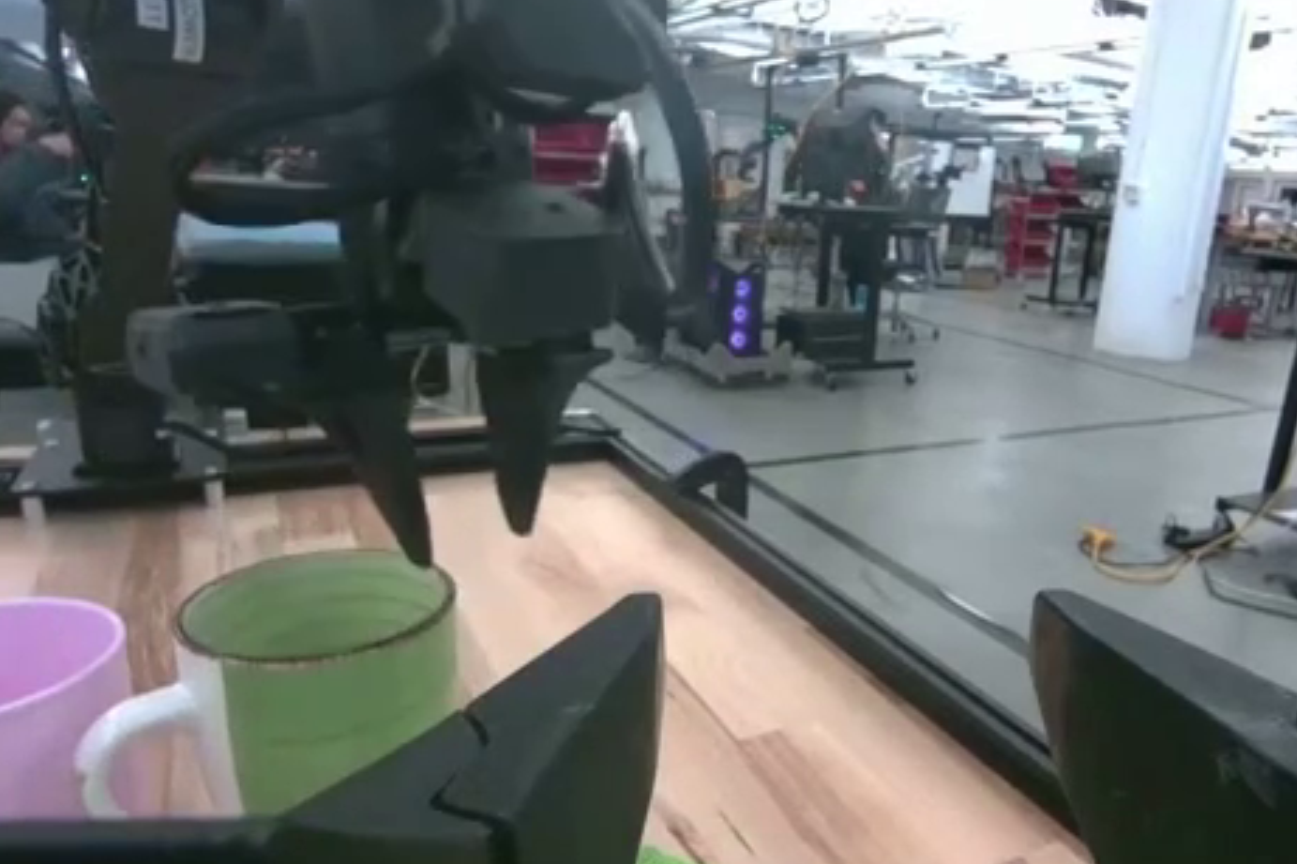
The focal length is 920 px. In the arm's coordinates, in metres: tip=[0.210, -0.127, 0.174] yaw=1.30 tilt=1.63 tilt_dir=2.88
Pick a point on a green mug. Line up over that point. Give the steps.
Green mug: pixel (319, 676)
Going straight down, the gripper lands: below the image
Error right in the image ~ -0.132 m
Error up in the image ~ 0.146 m
Image right, in the arm's axes = (cos(yaw), sin(yaw)) = (cos(1.30), sin(1.30)) = (0.267, 0.964)
Image up, in the arm's axes = (-sin(yaw), cos(yaw)) = (-0.964, 0.267)
Move = error right * image right + error up * image up = -0.132 * (0.267, 0.964) + 0.146 * (-0.964, 0.267) = (-0.176, -0.088) m
Target = tip + move = (0.210, -0.127) + (-0.176, -0.088) = (0.034, -0.215) m
Length of the move = sqrt((-0.176)**2 + (-0.088)**2) = 0.197 m
Lined up already (within 0.02 m)? 0.197 >= 0.02, so no
